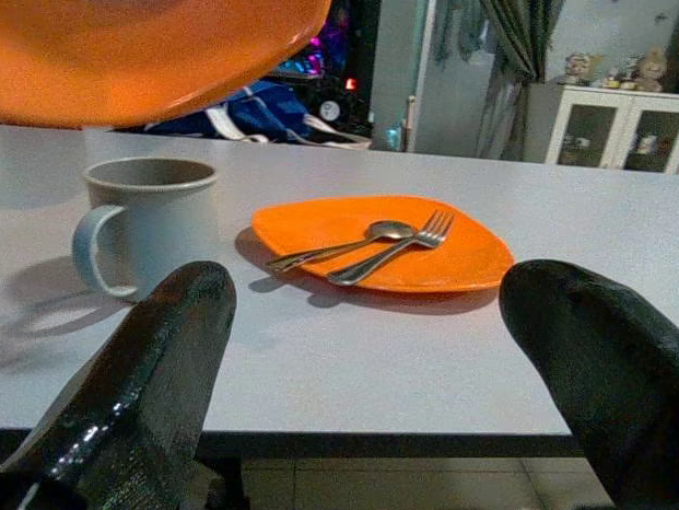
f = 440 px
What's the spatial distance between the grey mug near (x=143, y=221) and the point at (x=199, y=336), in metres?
0.200 m.
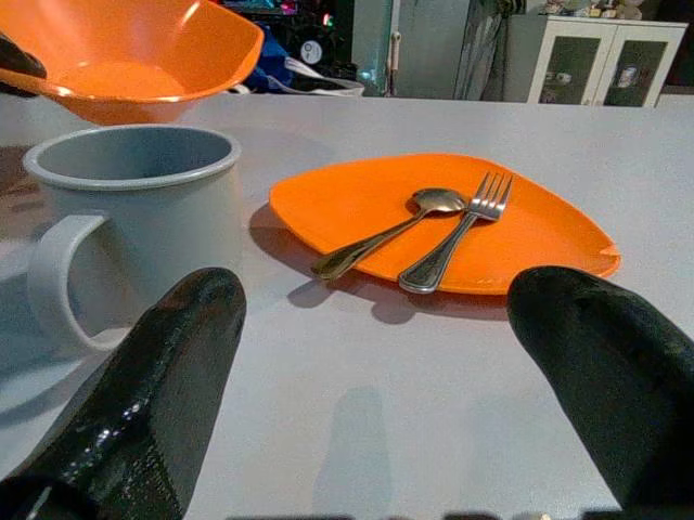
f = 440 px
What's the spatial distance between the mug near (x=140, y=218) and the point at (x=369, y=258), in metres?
0.127 m.
